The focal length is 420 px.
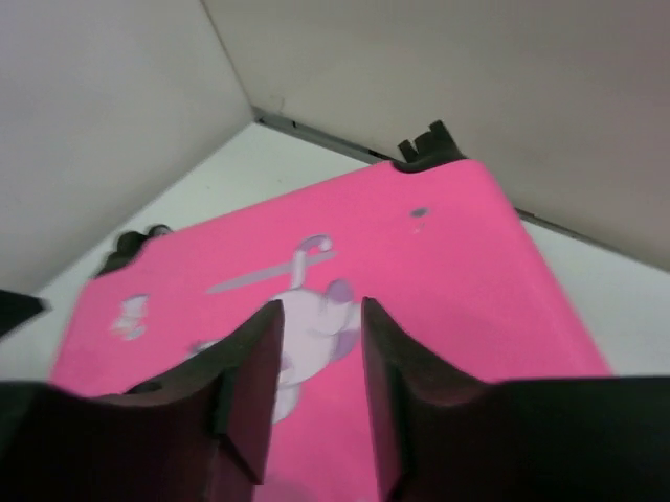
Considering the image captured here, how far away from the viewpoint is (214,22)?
2.530 ft

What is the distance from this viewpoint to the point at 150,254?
14.66 inches

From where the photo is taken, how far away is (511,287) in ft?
0.824

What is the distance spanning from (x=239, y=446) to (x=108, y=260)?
0.369 m

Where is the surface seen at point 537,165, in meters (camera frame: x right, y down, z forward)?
(0.246, -0.108, 0.504)

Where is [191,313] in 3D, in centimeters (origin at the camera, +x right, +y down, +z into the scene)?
(-10.9, 4.4, 30.9)

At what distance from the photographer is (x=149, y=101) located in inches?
29.94

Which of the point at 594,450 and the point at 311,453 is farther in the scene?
the point at 311,453

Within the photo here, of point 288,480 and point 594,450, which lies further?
point 288,480

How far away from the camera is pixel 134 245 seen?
0.399 meters

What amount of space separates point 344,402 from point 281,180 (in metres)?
0.560

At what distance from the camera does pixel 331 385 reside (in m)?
0.243

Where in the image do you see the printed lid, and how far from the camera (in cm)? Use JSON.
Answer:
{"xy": [440, 272], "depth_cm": 27.2}

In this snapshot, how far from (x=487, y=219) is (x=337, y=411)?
164 millimetres

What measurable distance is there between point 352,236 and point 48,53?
0.627m

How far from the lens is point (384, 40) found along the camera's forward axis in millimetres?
532

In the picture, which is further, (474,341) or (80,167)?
(80,167)

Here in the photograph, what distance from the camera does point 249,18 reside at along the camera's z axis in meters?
0.688
